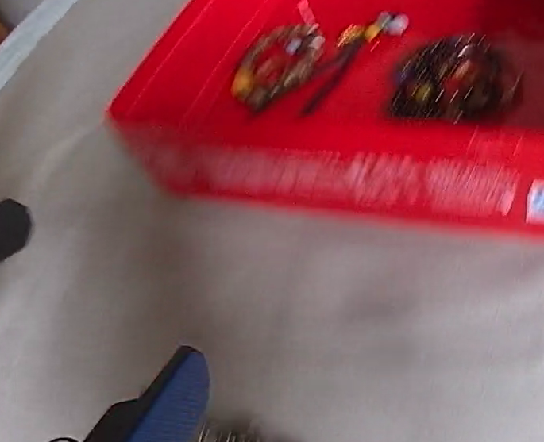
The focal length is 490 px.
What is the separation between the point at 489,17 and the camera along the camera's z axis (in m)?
0.278

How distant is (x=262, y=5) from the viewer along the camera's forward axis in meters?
0.361

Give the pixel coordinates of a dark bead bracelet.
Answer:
(457, 81)

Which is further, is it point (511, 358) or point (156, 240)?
point (156, 240)

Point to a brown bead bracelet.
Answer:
(278,65)

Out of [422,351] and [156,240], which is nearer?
[422,351]

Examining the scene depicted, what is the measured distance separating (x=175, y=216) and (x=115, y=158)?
0.315ft

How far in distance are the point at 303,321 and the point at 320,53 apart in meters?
0.185

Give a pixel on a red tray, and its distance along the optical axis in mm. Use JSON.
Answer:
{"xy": [373, 176], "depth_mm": 197}

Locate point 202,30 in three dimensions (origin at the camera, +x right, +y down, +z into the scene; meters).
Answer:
(-0.052, -0.126, 0.312)

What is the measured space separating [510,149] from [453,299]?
0.073 metres

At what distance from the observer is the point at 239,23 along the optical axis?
34.4cm

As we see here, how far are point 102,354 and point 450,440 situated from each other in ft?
0.622

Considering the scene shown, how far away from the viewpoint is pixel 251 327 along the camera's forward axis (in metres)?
0.228

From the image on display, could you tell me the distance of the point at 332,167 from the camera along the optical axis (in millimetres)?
204

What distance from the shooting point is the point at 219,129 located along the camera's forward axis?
0.699 feet

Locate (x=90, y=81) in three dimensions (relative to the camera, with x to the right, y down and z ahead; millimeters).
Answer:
(-186, -132, 447)

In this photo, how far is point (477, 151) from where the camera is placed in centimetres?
15.9

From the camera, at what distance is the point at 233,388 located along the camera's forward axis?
0.707ft

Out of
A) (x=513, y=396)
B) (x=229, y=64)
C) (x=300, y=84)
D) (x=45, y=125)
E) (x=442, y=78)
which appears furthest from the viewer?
(x=45, y=125)
